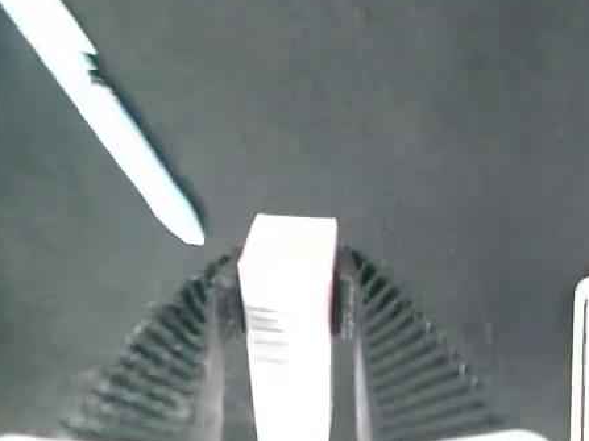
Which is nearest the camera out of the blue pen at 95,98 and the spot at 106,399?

the spot at 106,399

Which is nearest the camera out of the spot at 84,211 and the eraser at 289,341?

the eraser at 289,341

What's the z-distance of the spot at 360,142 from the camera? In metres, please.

roughly 0.248 metres

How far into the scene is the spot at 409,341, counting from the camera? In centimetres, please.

roughly 10.0 centimetres

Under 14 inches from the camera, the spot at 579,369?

yep

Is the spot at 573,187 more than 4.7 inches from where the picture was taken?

yep

